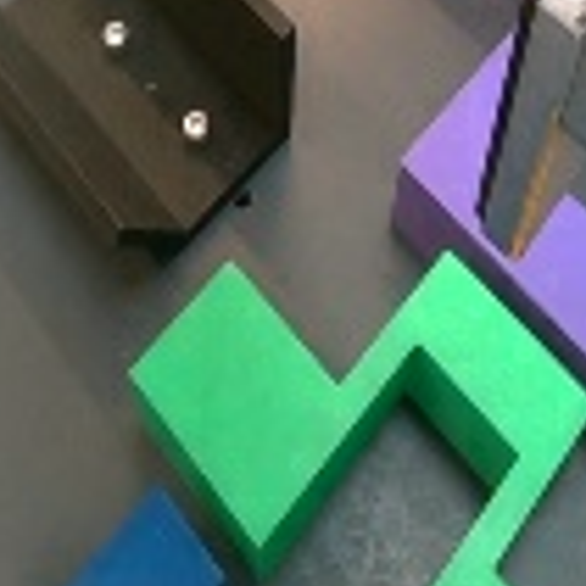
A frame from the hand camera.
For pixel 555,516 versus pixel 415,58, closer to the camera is pixel 555,516.
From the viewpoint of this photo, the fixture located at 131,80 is 352 mm away.
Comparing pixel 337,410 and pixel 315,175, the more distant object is pixel 315,175.
